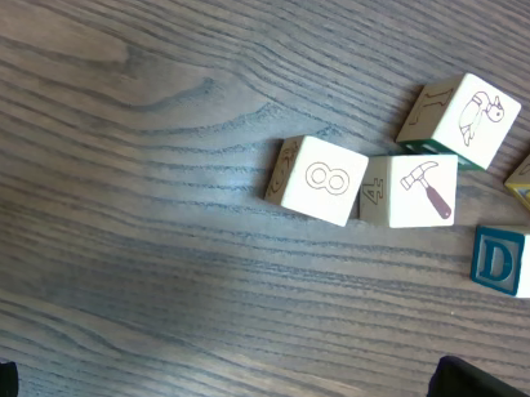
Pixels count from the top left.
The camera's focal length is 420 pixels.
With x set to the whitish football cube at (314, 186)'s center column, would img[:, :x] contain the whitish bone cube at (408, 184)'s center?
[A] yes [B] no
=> B
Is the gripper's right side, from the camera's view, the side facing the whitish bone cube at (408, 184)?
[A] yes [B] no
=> A
